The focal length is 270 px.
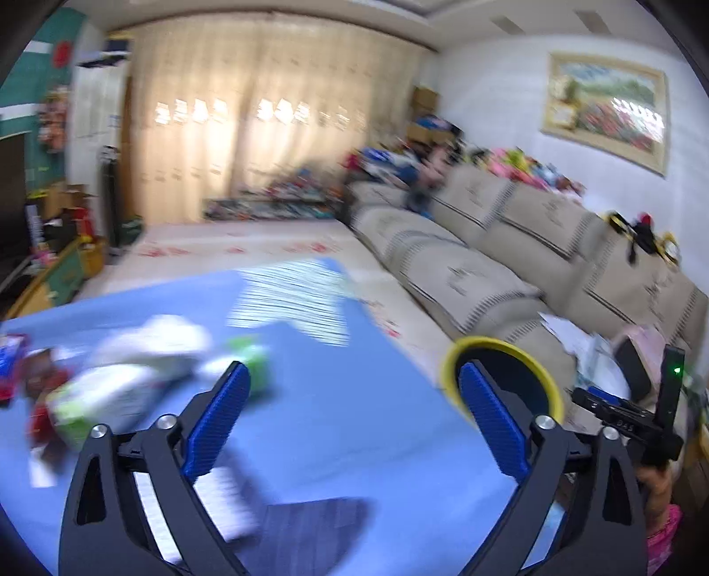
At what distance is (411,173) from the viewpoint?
214.7 centimetres

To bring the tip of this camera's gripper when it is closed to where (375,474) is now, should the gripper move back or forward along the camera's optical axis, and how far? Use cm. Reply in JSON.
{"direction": "forward", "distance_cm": 6.5}

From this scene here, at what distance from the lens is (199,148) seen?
2056mm

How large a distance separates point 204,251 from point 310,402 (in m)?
1.749

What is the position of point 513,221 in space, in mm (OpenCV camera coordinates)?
(1029, -448, 1468)

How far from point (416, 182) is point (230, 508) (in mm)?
2409

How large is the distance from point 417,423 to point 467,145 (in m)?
2.420

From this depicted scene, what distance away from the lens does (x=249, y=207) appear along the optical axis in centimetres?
229.8

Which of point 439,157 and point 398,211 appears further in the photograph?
point 439,157

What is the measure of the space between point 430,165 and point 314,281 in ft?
7.472

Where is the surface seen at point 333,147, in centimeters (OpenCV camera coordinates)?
(-18.3, -149.7, 254.1)

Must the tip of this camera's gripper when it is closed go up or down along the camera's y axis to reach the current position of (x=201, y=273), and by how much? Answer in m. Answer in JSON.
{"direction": "up", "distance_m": 0.143}

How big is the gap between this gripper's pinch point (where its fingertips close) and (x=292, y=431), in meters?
0.140

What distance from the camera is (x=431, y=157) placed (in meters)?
2.237

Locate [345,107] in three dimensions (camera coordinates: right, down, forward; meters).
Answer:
(-0.062, -1.874, 2.304)

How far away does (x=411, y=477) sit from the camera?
0.195 meters

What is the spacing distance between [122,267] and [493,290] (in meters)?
2.124

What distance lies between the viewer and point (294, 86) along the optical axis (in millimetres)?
2037

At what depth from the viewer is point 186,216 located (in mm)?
2319

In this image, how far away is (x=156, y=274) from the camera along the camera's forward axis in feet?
4.319

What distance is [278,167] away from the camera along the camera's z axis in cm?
248.7

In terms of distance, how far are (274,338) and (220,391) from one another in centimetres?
24.3

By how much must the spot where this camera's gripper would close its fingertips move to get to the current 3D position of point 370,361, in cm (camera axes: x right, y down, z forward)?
(2.3, 4.7, 18.4)

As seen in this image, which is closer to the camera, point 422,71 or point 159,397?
point 159,397

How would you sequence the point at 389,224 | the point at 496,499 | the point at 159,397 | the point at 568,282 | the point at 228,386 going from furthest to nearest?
the point at 389,224, the point at 568,282, the point at 159,397, the point at 496,499, the point at 228,386

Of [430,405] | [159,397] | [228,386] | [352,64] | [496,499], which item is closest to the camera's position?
[228,386]

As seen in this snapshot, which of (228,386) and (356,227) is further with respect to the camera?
(356,227)
